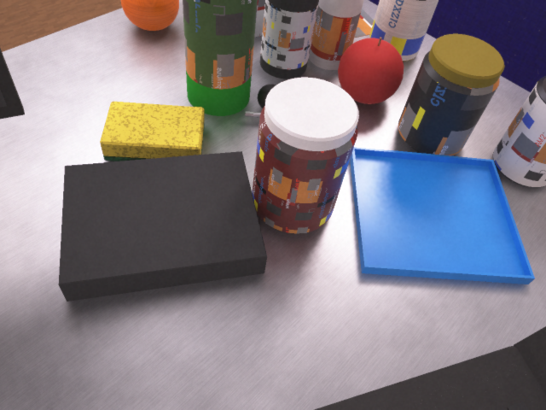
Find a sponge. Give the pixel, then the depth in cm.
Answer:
(151, 131), 51.3 cm

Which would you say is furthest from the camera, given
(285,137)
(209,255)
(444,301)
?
(444,301)

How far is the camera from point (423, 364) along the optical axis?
0.414 metres

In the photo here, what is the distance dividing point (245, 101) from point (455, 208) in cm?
27.0

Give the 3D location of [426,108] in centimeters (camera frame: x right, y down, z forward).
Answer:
(16.8, -10.5, 52.6)

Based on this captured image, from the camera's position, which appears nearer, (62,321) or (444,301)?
(62,321)

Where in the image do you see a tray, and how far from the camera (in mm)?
[435,218], 511 mm

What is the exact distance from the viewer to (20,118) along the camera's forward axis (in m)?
0.544

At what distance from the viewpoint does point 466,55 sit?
502 mm

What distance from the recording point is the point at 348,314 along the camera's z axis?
1.431 feet

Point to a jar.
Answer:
[303,153]

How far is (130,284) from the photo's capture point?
418 mm

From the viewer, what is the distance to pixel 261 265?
1.442 ft

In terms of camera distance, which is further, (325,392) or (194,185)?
(194,185)

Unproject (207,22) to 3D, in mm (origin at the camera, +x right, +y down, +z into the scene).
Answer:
(-64, -180, 484)

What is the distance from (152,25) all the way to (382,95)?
1.019 feet

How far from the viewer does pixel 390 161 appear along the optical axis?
1.828 feet

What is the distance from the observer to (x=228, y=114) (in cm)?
58.0

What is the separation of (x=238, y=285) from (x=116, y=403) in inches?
5.34

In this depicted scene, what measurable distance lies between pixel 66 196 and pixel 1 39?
1460mm
